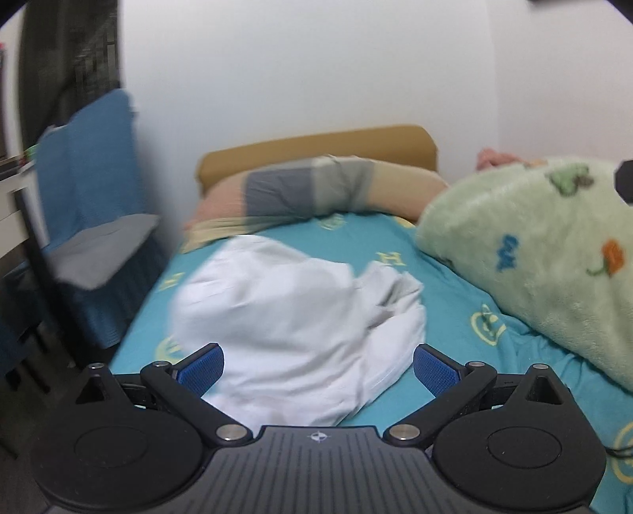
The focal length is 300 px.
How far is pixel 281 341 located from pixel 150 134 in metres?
1.126

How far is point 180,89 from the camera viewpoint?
35.15 inches

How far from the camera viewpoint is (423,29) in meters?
0.779

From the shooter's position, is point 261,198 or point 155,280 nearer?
point 261,198

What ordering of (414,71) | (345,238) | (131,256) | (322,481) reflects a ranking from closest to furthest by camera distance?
(322,481)
(345,238)
(131,256)
(414,71)

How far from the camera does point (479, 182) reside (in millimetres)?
407

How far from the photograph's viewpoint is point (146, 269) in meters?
0.880

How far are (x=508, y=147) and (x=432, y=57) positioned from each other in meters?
0.459

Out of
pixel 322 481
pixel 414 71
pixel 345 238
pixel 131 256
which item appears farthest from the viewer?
pixel 414 71

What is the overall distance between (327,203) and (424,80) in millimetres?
694

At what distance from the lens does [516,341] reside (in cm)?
32.1

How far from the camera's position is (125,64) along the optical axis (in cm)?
81.0

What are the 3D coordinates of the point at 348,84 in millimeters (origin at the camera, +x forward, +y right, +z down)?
(905, 108, -664)

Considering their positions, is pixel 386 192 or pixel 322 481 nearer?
pixel 322 481

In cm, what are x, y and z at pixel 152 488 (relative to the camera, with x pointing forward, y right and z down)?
(3.6, -3.0, 4.0)

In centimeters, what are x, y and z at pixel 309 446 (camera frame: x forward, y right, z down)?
(5.5, -0.2, 3.7)

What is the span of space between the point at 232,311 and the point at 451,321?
27.3cm

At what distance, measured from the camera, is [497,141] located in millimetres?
983

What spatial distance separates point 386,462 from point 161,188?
4.180ft

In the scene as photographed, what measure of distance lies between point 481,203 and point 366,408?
33.1 cm

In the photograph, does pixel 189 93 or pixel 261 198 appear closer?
pixel 261 198

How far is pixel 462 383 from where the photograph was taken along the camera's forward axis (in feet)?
0.257

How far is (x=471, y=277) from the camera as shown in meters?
0.412
